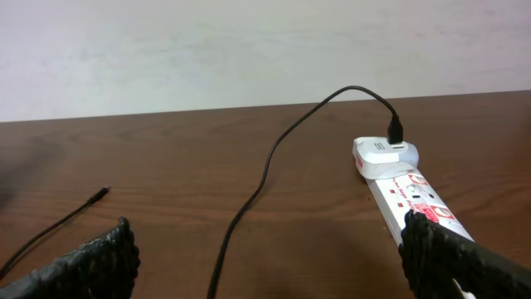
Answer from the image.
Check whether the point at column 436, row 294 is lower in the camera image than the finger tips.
Yes.
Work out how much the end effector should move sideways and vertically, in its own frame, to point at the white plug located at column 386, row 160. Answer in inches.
6 inches right and 3 inches down.
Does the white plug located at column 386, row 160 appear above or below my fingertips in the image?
Above.
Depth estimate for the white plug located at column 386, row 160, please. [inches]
Around 12 inches.
